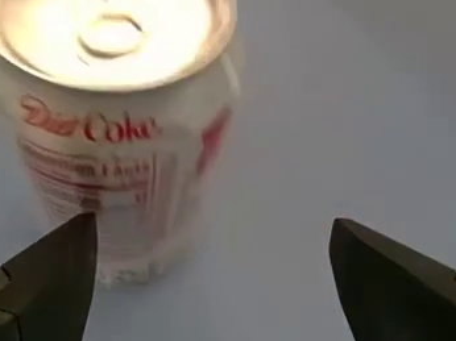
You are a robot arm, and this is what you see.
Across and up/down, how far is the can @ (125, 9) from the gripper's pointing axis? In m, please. The gripper should go 0.023 m left and 0.055 m up.
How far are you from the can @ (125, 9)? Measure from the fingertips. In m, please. Looks like 0.060 m.
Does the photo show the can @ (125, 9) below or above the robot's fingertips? The can @ (125, 9) appears above the robot's fingertips in the photo.
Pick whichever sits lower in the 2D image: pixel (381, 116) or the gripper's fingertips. In the 2D image, the gripper's fingertips appear lower than pixel (381, 116).
